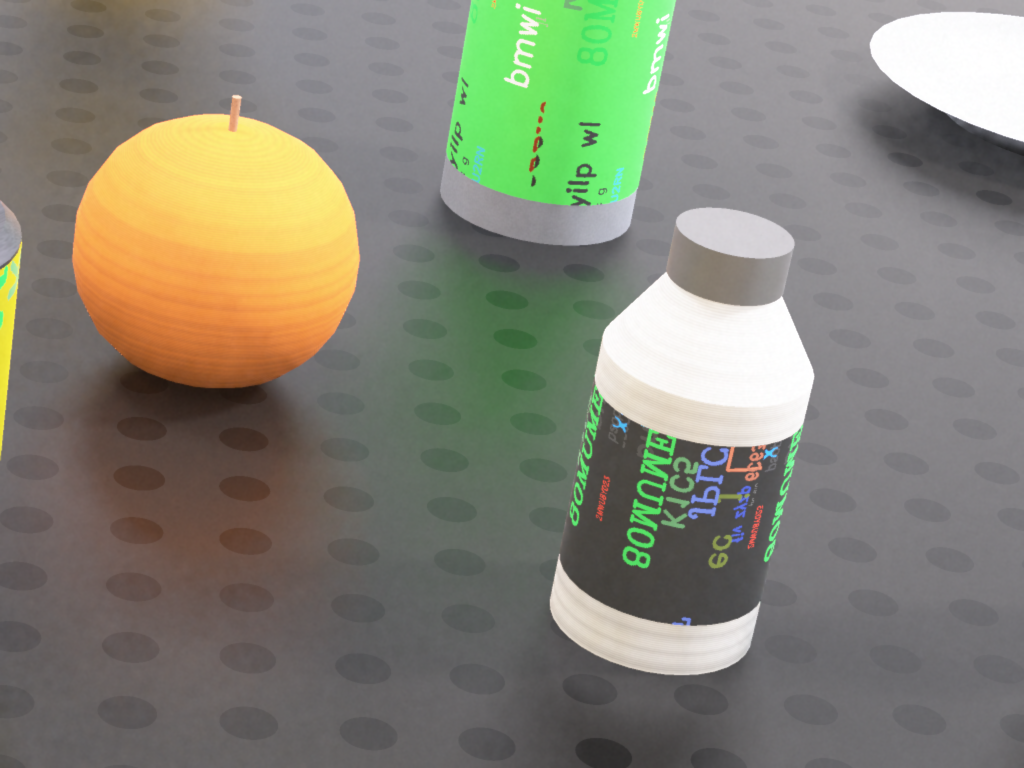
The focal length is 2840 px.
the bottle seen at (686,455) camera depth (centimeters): 70.2
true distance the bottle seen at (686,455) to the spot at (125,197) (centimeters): 19.0
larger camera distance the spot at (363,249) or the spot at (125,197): spot at (363,249)
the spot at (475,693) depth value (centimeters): 70.7
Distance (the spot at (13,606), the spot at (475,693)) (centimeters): 11.7
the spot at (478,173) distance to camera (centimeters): 96.8
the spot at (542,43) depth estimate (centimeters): 93.9
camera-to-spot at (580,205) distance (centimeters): 96.6
